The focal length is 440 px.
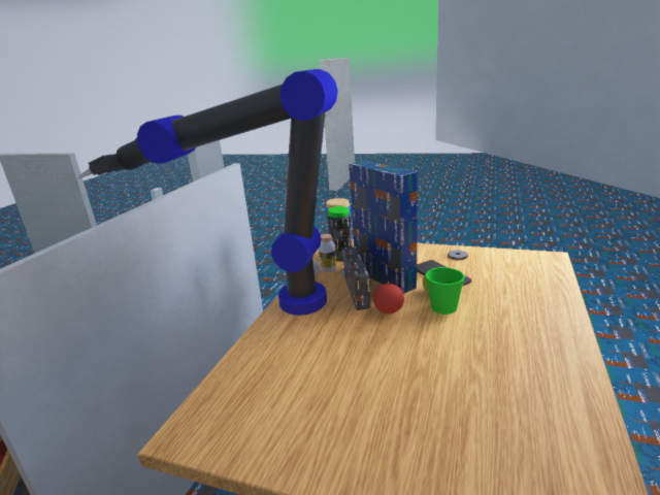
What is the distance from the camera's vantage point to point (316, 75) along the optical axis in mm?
820

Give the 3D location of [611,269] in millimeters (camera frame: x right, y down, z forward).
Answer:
(1541, 122, 2401)

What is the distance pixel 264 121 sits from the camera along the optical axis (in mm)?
893

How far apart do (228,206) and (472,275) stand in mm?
795

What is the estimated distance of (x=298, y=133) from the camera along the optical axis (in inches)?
34.78

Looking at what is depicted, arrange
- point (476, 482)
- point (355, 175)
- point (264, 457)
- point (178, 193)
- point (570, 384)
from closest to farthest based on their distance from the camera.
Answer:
point (476, 482) < point (264, 457) < point (570, 384) < point (355, 175) < point (178, 193)

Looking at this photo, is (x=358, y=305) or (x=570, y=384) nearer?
(x=570, y=384)

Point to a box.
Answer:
(386, 222)

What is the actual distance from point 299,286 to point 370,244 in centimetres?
23.1

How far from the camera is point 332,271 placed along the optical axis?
1.24m

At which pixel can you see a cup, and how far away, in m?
[444, 292], 0.965 m

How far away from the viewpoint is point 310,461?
66.0 centimetres

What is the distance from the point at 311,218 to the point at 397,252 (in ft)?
0.76

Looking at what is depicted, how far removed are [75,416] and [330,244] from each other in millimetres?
715

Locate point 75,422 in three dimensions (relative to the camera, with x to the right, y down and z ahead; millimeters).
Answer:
(-546, 376, 940)

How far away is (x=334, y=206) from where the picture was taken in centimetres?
132.8

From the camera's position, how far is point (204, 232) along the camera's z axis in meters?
1.33

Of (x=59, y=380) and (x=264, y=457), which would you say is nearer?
(x=264, y=457)

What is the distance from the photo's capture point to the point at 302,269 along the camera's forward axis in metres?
1.02

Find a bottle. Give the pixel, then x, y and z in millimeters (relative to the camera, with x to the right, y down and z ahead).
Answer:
(327,254), at (-7, 19, 1215)
